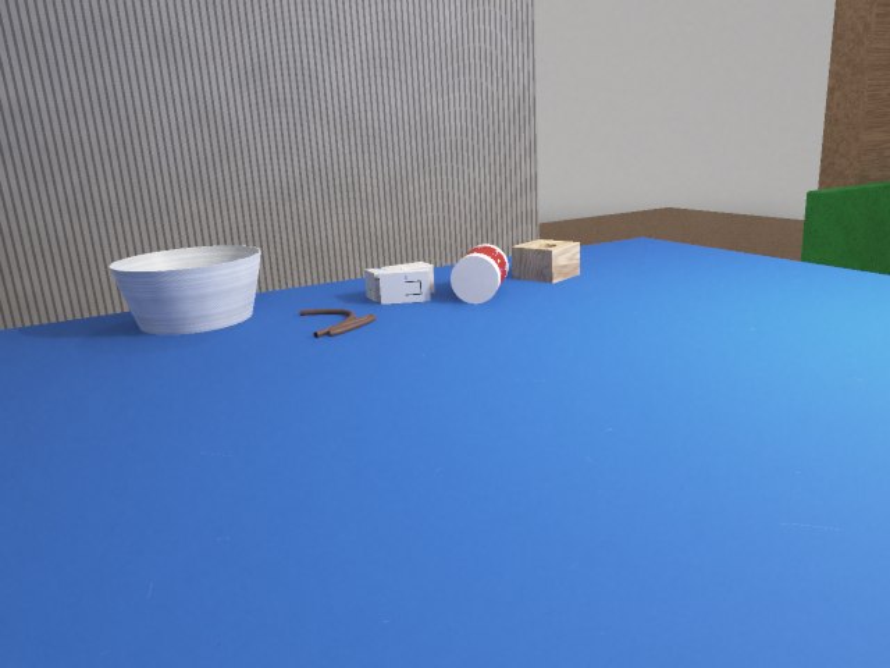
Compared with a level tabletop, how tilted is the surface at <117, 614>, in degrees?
approx. 0°

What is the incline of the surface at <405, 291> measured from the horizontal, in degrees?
approx. 90°

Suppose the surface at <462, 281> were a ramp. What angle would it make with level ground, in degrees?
approx. 90°

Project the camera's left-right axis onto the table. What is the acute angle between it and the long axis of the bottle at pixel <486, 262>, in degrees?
approx. 77°

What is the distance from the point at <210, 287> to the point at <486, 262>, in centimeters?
approx. 28.3 cm

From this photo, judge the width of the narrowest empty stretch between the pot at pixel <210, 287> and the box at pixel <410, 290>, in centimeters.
approx. 12.9 cm

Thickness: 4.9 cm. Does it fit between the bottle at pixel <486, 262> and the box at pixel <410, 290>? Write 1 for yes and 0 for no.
0

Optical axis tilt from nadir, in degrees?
approx. 74°

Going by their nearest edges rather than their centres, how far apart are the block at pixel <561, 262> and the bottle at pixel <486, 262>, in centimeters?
approx. 2.2 cm

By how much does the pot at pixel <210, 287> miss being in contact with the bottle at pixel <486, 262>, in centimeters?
approx. 20.7 cm

